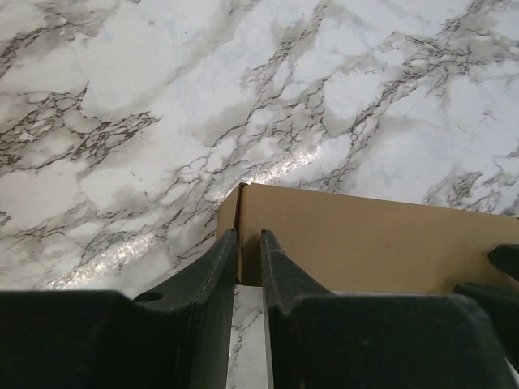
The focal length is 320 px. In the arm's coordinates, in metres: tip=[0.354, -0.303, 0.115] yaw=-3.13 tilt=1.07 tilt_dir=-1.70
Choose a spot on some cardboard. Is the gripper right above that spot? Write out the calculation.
Cardboard: pixel (355, 243)
Spot straight below the gripper: (246, 238)
Error right in the image ≈ 0.058 m
Error up in the image ≈ -0.002 m
Image right, in the arm's axes = (cos(yaw), sin(yaw)) = (cos(-3.13), sin(-3.13)) = (-1.000, -0.012)
Image up, in the arm's axes = (-sin(yaw), cos(yaw)) = (0.012, -1.000)
Move = error right * image right + error up * image up = 0.058 * (-1.000, -0.012) + (-0.002) * (0.012, -1.000) = (-0.058, 0.001) m
New position = tip + move = (0.354, -0.303) + (-0.058, 0.001) = (0.296, -0.302) m
Length of the move = sqrt((-0.058)^2 + 0.001^2) = 0.058 m
Lined up (within 0.02 m)? 0.058 >= 0.02, so no
